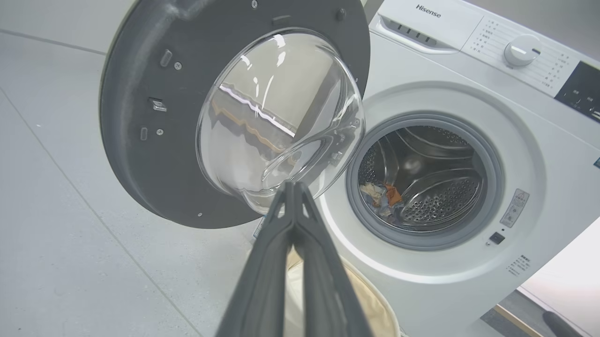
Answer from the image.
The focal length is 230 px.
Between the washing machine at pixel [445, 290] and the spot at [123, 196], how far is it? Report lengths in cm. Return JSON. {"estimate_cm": 96.7}
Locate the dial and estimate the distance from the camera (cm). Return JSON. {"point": [520, 48], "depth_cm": 43.0}
